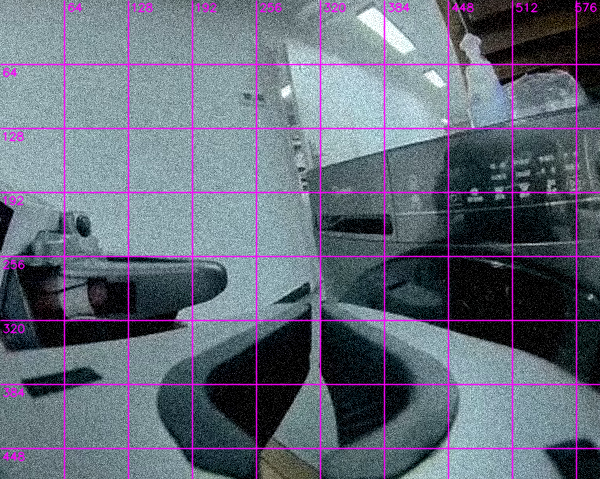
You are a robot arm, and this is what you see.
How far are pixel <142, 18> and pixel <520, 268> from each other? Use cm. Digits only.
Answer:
187.0
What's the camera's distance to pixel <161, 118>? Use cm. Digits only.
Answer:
109.6
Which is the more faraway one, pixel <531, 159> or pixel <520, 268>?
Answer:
pixel <520, 268>
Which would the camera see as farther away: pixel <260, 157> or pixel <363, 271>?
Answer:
pixel <260, 157>
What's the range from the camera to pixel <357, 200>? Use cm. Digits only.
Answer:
37.3
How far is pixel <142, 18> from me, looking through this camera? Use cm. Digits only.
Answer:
88.8
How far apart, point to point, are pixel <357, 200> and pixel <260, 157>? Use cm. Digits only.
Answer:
132.0
